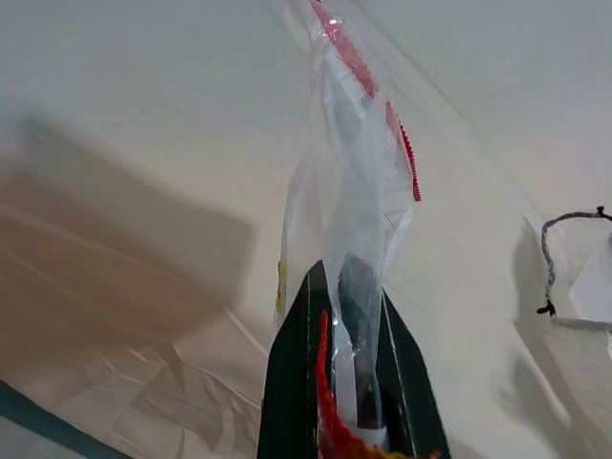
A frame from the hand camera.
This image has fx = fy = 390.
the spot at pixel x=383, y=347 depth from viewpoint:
3in
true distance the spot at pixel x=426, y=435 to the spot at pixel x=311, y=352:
1in
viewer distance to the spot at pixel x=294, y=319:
3in
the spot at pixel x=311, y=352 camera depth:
3in
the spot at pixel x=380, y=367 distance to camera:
3in
